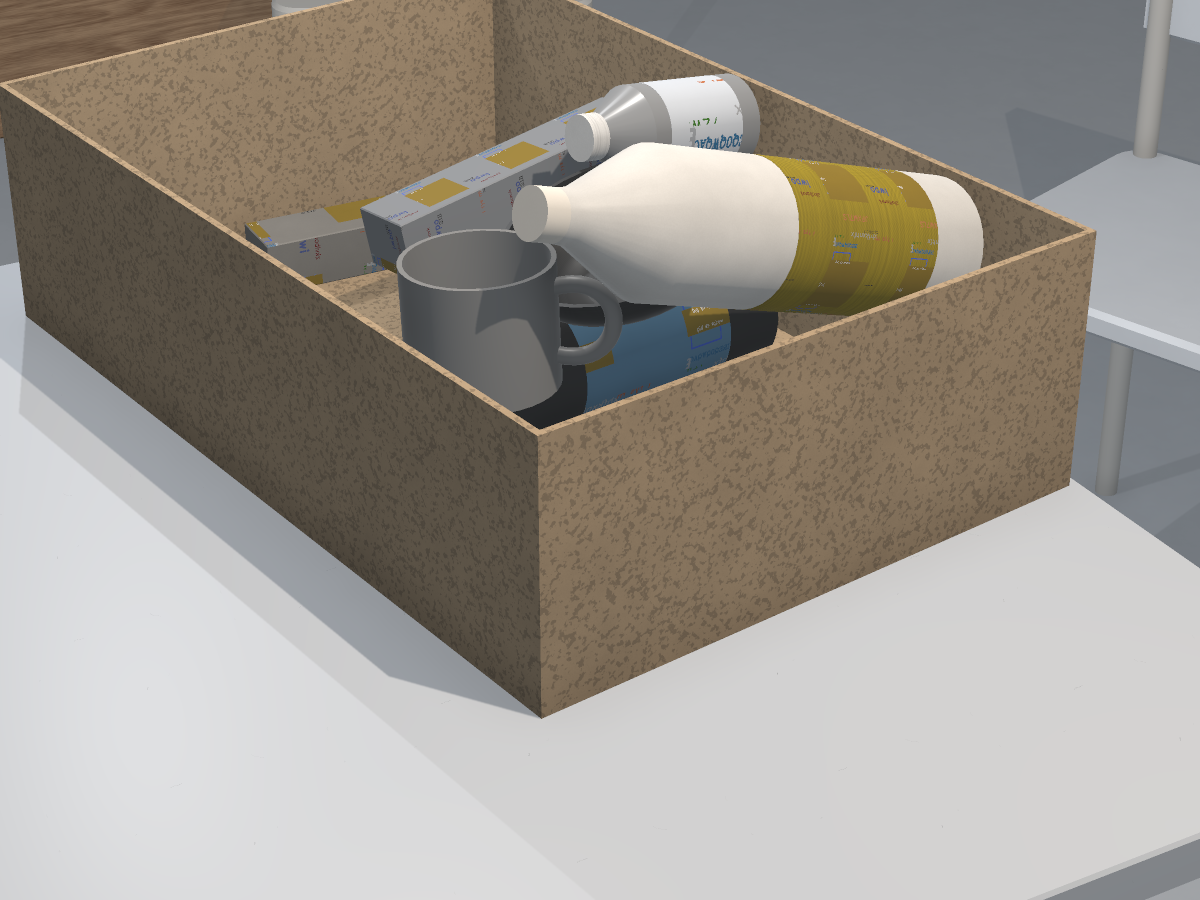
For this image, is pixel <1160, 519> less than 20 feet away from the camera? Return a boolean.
True
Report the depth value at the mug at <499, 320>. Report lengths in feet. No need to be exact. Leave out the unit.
4
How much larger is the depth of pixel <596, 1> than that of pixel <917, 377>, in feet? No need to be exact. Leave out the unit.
11
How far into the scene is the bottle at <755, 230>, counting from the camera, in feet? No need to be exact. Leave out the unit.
4
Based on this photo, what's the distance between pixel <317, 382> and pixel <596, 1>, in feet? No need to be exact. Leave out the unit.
11
